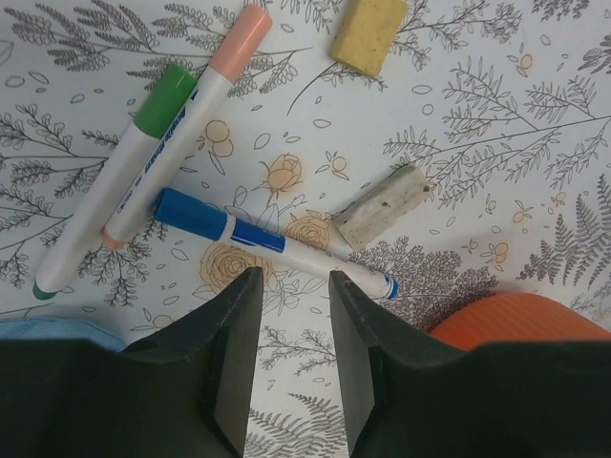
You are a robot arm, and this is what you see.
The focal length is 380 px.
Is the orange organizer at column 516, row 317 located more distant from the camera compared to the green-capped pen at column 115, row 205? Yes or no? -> Yes
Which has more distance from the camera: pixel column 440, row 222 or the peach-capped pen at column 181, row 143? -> pixel column 440, row 222
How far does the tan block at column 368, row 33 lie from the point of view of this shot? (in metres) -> 0.16
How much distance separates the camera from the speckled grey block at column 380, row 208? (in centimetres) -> 20
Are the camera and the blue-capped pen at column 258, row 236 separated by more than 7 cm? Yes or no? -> Yes
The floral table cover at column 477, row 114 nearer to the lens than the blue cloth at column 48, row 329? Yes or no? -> No
